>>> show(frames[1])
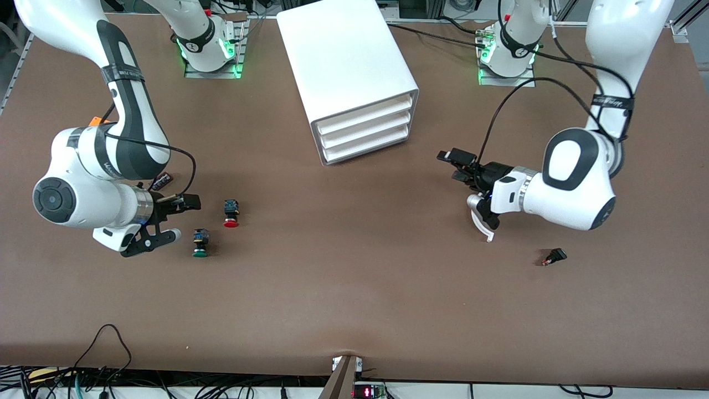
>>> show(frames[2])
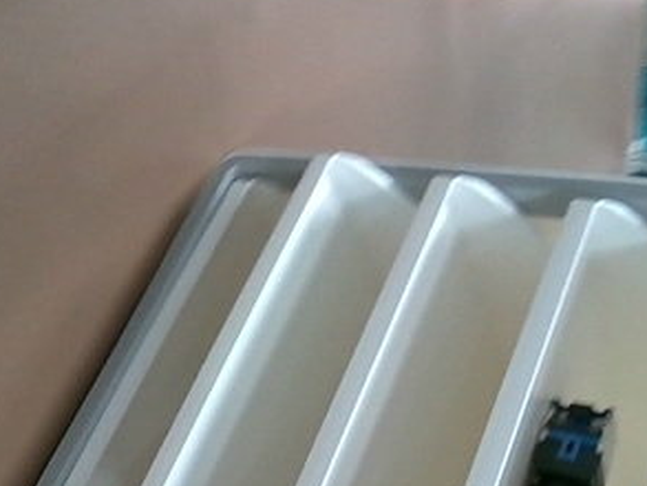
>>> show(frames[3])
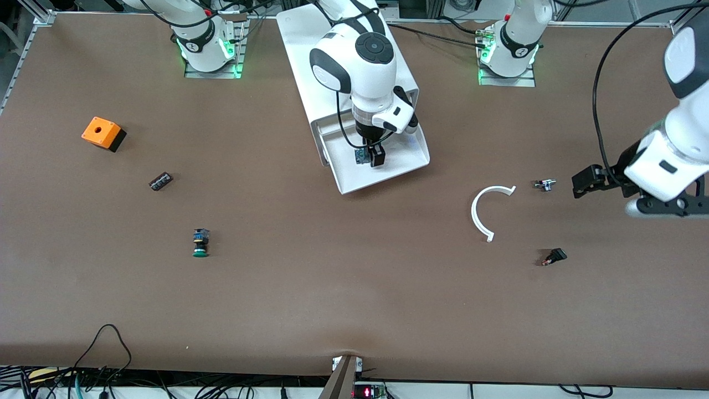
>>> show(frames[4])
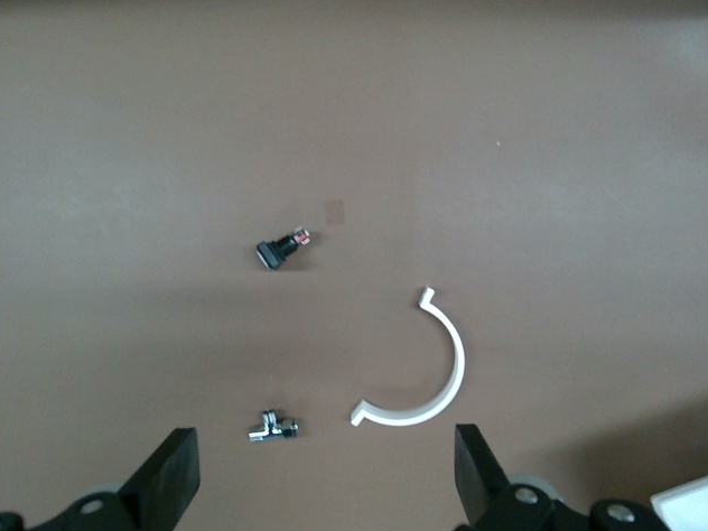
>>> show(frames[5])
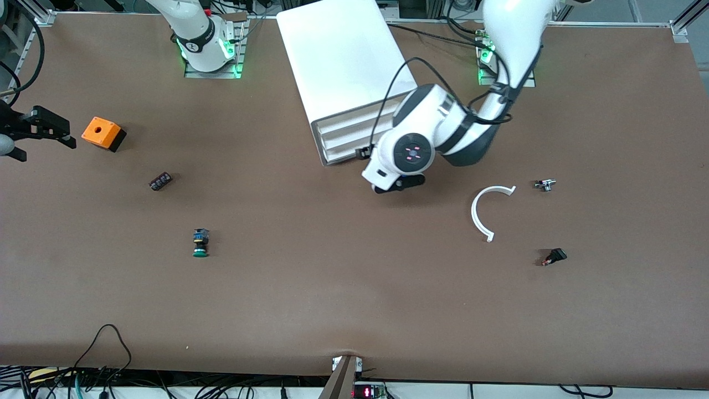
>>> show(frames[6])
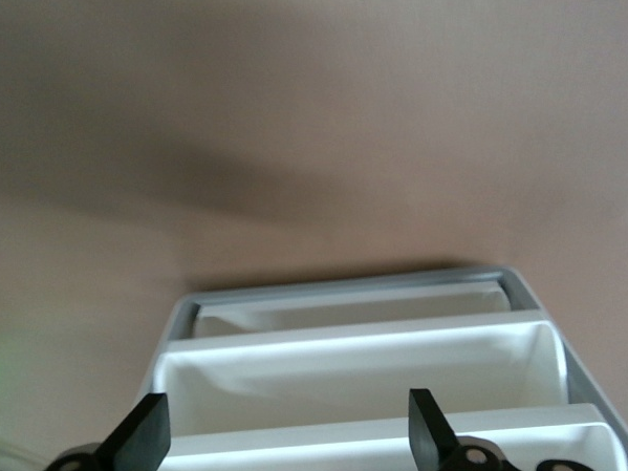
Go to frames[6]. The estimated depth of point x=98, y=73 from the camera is 26 cm.
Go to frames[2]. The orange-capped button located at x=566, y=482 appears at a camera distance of 39 cm.
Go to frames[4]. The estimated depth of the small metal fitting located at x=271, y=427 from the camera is 54 cm.
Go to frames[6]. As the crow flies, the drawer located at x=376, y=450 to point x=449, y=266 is 18 cm.
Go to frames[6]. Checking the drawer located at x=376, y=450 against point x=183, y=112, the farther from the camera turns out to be point x=183, y=112.
